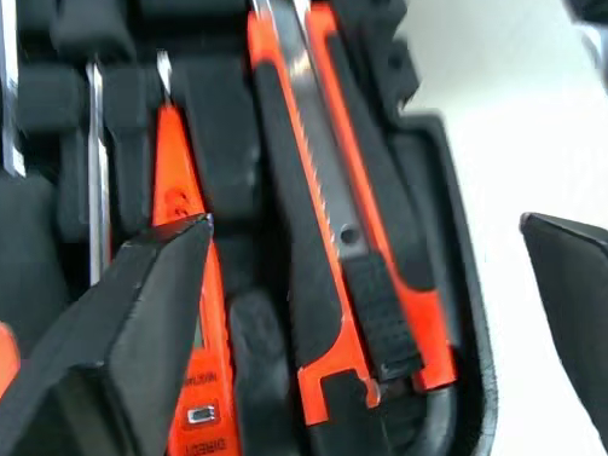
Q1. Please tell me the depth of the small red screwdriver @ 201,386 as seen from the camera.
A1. approximately 117 mm

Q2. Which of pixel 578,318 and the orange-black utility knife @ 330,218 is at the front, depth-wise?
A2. pixel 578,318

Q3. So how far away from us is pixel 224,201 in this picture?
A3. approximately 133 mm

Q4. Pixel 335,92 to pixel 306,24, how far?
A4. approximately 27 mm

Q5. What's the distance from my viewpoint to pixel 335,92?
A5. approximately 139 mm

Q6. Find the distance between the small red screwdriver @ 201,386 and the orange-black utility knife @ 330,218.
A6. approximately 53 mm

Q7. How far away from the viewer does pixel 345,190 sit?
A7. approximately 132 mm

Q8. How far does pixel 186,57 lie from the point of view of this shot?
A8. approximately 144 mm

